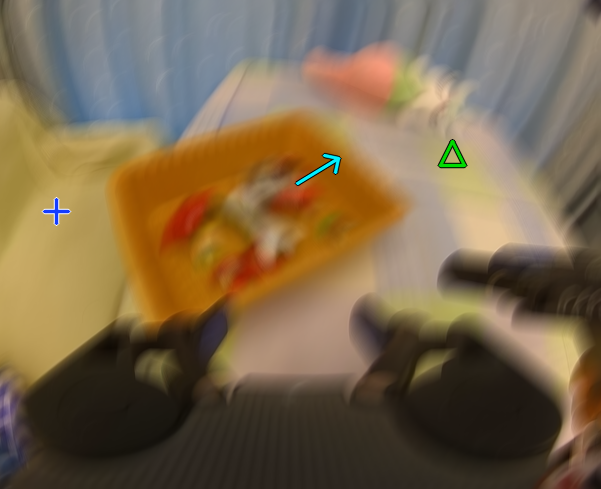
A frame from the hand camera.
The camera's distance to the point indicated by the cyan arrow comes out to 13.3 in.
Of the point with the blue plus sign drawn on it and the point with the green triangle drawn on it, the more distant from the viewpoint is the point with the blue plus sign drawn on it.
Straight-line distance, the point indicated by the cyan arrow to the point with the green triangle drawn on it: 12.7 in.
